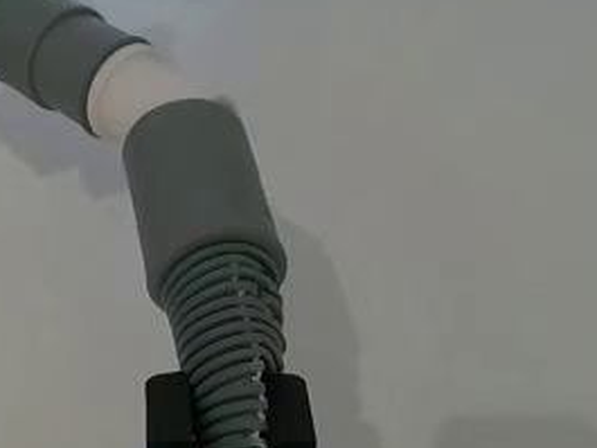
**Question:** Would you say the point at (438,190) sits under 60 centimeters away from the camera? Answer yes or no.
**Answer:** yes

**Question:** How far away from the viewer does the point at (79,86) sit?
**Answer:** 19.8 centimeters

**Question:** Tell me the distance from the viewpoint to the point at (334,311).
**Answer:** 30.9 centimeters

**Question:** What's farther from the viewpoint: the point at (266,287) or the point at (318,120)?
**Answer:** the point at (318,120)

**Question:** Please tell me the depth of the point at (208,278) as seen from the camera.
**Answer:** 17.1 centimeters

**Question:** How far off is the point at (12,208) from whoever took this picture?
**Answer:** 34.6 centimeters

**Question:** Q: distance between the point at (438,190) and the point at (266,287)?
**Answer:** 18.3 centimeters

